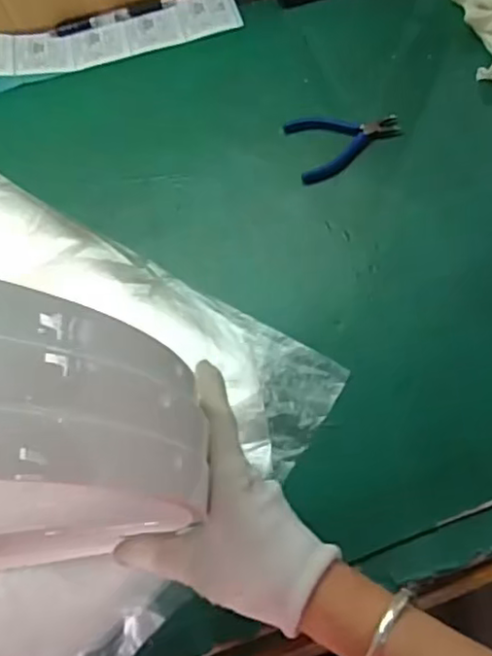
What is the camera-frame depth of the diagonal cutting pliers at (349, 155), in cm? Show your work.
Edge pixels: (282, 128), (400, 134)
Physical size across the line of sight ≈ 11.7 cm
Size in the image = √((400 - 282)² + (134 - 128)²) = 118 px
Focal length ≈ 640 px
Depth = focal length · physical size / size in the image = 640 · 11.7 / 118 = 63.5 cm
